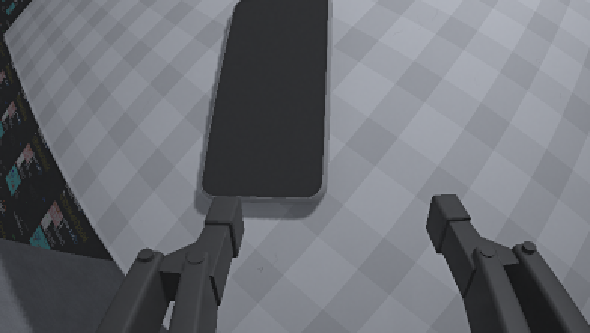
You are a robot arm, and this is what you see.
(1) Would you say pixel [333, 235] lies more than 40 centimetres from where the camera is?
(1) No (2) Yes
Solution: 1
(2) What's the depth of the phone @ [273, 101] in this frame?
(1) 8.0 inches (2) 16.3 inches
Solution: 1
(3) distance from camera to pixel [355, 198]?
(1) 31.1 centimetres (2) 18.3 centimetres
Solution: 2
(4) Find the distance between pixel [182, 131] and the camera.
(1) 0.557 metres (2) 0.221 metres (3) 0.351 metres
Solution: 2
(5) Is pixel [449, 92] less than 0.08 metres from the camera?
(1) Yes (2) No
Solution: 2
